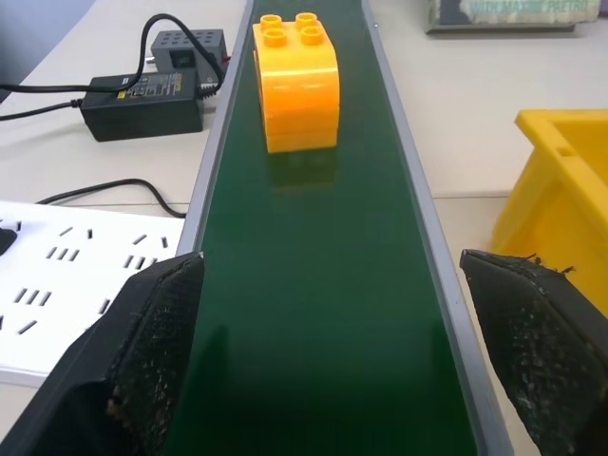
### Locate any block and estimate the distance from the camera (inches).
295,84, 6.2 in

